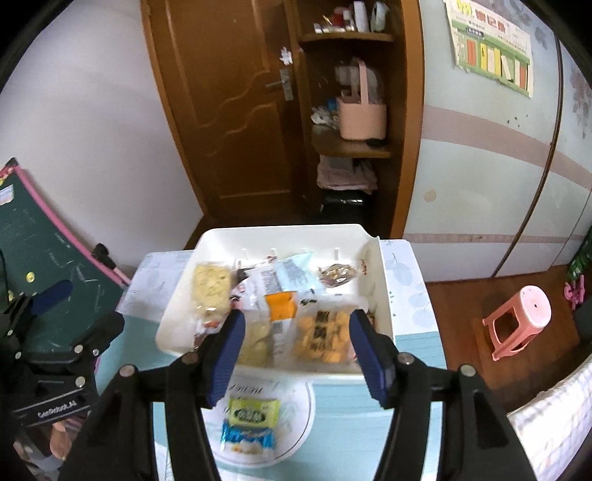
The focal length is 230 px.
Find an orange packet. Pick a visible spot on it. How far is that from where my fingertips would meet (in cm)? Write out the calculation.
Where the fingertips would meet: at (298, 317), depth ≈ 12.9 cm
Orange packet: at (283, 303), depth ≈ 32.4 cm
Forward = object depth - fingertip depth = 32.4 - 12.9 = 19.5 cm
Right of the fingertips ≈ -2.1 cm
Down from the fingertips ≈ 3.5 cm
Straight-line distance = √(forward² + right² + down²) = √(19.5² + (-2.1)² + 3.5²) = 19.9 cm
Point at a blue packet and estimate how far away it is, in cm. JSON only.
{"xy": [247, 439], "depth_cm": 21.2}
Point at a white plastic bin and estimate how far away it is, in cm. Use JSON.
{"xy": [178, 326], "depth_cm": 30.0}
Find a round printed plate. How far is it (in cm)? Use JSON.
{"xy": [296, 414], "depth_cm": 24.9}
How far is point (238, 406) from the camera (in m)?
0.248
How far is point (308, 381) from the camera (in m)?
0.279
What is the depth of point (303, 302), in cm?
30.1
